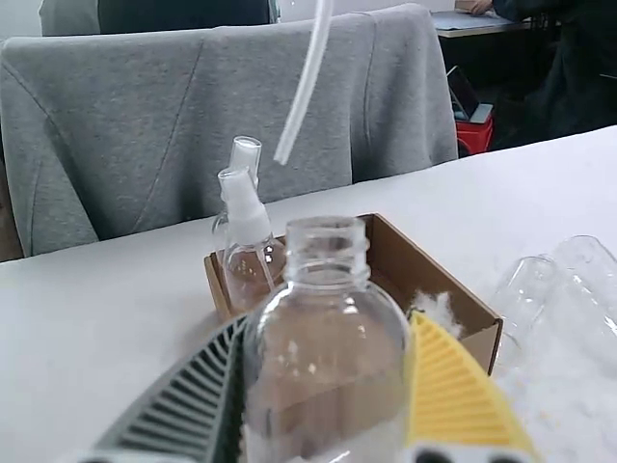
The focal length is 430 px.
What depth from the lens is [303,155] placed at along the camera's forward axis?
1.702ft

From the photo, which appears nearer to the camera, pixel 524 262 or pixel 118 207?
pixel 524 262

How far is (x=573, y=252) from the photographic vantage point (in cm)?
38.6

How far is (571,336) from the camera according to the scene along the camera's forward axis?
0.309 meters

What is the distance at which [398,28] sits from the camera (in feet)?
1.657

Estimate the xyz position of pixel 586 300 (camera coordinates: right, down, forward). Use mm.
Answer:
(213, 52, 335)

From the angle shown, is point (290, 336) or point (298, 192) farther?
point (298, 192)

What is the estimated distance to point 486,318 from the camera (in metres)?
0.279

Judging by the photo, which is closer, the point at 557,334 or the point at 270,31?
the point at 557,334

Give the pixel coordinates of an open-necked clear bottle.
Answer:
(323, 329)

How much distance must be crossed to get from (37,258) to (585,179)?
60.8 centimetres

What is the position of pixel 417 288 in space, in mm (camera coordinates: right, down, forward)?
(86, 44, 345)

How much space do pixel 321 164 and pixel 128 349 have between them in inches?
11.88

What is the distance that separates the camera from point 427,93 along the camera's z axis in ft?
1.843

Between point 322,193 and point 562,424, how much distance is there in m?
0.346

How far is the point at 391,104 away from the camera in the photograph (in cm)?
55.2

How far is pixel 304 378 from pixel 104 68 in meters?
0.420

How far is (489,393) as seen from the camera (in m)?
0.090

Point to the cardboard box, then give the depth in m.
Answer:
(439, 304), 0.324 m
